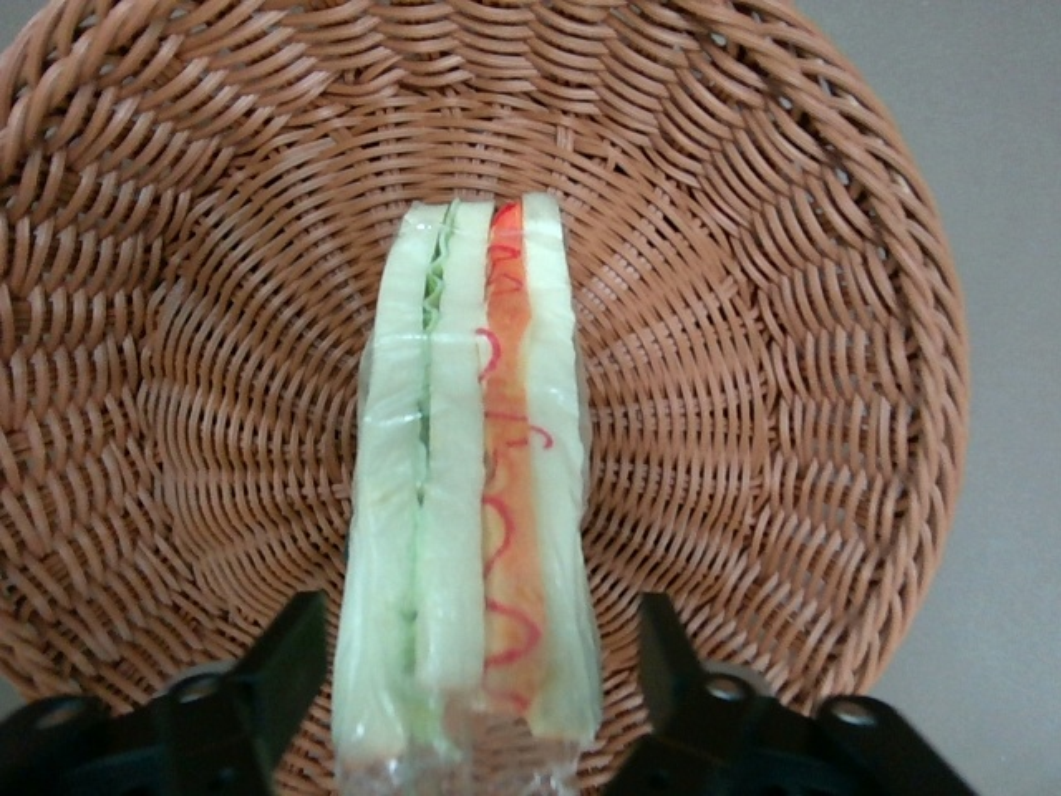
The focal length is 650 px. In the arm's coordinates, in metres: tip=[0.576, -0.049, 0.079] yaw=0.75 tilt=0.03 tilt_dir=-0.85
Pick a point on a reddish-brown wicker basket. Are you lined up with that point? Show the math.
Reddish-brown wicker basket: pixel (763, 332)
Going straight down, the gripper lands at: (487, 612)
Offset right in the image ≈ 0.090 m
Offset up in the image ≈ 0.064 m
Image right, in the arm's axes = (cos(yaw), sin(yaw)) = (cos(0.75), sin(0.75)) = (0.732, 0.682)
Image up, in the arm's axes = (-sin(yaw), cos(yaw)) = (-0.682, 0.732)
Move = offset right × image right + offset up × image up = 0.090 × (0.732, 0.682) + 0.064 × (-0.682, 0.732) = (0.022, 0.108) m
Target = tip + move = (0.576, -0.049) + (0.022, 0.108) = (0.598, 0.059) m
Length of the move = √(0.022² + 0.108²) = 0.110 m
Lined up (within 0.02 m)? 0.110 ≥ 0.02, so no
